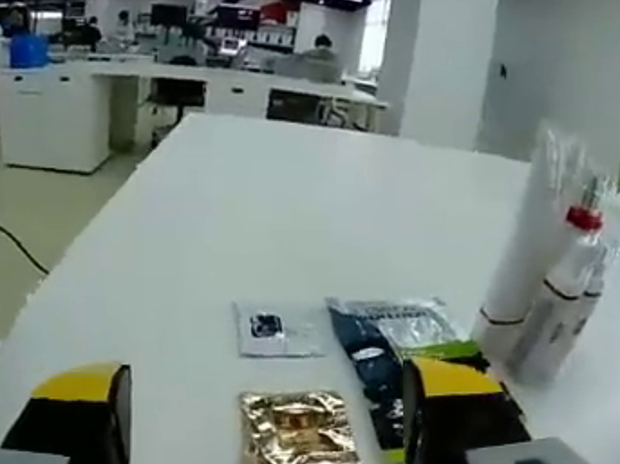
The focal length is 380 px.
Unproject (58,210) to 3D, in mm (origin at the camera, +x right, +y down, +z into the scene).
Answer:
(-1370, -90, 1770)

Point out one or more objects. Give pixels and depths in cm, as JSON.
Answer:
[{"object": "red collar", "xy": [584, 219], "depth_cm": 23.9}, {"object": "white table", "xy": [263, 215], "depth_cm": 45.4}]

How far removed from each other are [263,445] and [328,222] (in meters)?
0.315

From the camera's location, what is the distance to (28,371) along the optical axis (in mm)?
179

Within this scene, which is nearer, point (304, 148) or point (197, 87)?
point (304, 148)

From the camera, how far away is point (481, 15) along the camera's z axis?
7.601ft

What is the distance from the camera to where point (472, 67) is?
2489 millimetres

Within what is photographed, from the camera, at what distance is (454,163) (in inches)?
36.38

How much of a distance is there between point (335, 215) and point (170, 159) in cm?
29.4

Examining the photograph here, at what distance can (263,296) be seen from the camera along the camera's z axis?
312mm

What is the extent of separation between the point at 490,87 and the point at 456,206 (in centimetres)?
321.7

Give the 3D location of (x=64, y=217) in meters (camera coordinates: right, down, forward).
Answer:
(-1.299, -0.049, 1.731)

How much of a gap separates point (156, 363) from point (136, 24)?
4961mm

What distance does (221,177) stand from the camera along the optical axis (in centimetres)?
55.4

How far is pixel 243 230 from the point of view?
411mm

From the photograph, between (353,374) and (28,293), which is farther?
(28,293)

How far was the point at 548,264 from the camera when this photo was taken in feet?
0.788
